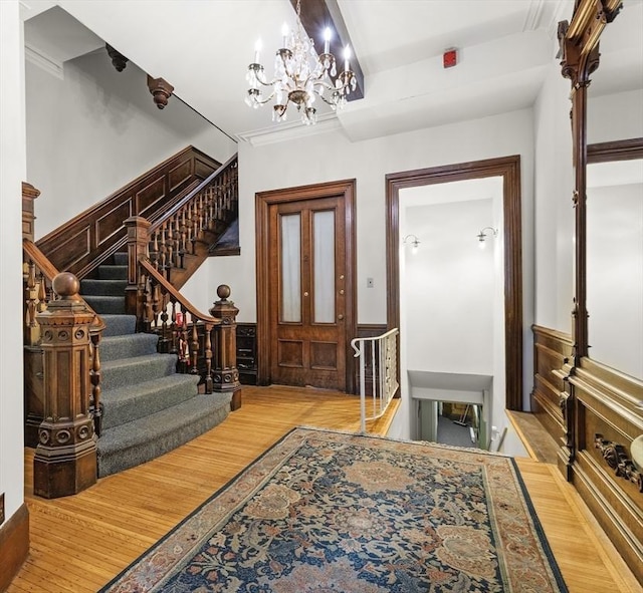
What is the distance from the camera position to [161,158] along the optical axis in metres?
5.62

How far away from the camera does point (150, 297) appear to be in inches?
140

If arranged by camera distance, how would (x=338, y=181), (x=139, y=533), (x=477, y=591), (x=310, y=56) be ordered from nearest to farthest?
(x=477, y=591) < (x=139, y=533) < (x=310, y=56) < (x=338, y=181)

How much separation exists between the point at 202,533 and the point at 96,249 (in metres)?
4.09

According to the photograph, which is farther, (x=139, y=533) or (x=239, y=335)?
(x=239, y=335)

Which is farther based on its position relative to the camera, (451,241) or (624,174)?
(451,241)

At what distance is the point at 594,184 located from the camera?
76.5 inches

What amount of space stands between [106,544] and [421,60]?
13.3 feet

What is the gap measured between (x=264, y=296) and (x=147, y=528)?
301 centimetres

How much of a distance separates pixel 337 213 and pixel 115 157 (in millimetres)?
3262

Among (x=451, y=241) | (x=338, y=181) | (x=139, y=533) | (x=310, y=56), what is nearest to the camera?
(x=139, y=533)

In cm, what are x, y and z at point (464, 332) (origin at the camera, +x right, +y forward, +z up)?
(210, 517, -53)

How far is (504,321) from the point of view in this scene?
352 cm

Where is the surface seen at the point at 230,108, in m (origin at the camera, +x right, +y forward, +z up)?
(-1.01, 3.90, 2.08)

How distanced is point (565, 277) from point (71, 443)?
3.29 metres

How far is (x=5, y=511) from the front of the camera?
1.34 m

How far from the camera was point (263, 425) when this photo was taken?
3020 mm

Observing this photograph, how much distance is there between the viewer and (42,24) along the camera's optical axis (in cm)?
355

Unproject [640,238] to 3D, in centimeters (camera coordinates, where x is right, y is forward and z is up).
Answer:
(142, 156, 26)

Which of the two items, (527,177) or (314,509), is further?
(527,177)

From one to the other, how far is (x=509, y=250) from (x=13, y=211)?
3.67 meters

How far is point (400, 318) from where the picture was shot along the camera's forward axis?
396cm

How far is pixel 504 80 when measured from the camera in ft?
9.69
